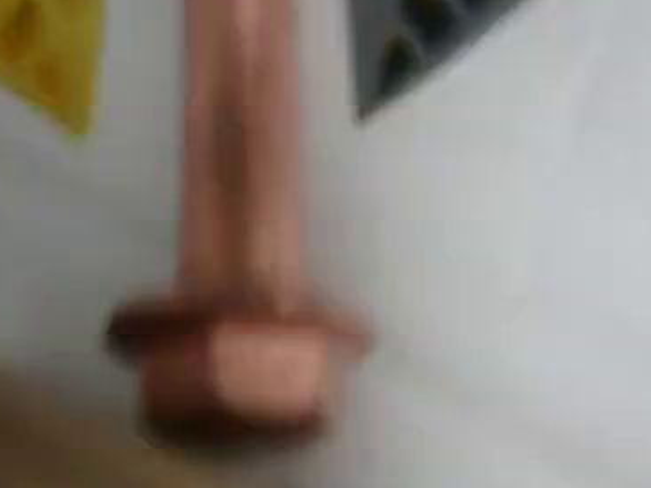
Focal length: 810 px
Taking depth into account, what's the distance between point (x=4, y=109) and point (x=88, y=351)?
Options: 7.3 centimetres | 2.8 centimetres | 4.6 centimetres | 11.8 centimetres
4.6 centimetres
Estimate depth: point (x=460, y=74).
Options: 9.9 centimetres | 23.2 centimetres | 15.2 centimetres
15.2 centimetres
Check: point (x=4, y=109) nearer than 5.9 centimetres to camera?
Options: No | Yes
No
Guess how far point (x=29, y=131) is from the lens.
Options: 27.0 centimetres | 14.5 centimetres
14.5 centimetres
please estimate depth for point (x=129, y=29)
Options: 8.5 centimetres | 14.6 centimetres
14.6 centimetres
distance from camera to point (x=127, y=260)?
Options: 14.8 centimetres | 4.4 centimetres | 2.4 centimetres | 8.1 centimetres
14.8 centimetres
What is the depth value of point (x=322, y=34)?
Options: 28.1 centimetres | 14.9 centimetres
14.9 centimetres
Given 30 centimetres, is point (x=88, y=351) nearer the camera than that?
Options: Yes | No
Yes
